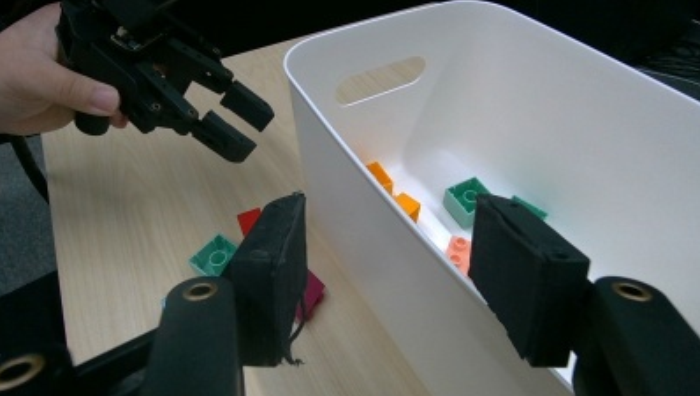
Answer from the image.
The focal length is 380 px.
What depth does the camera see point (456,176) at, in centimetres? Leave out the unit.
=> 35.9
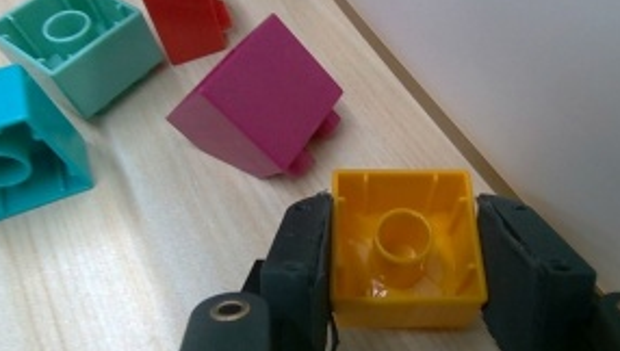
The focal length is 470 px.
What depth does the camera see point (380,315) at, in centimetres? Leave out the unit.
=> 9.4
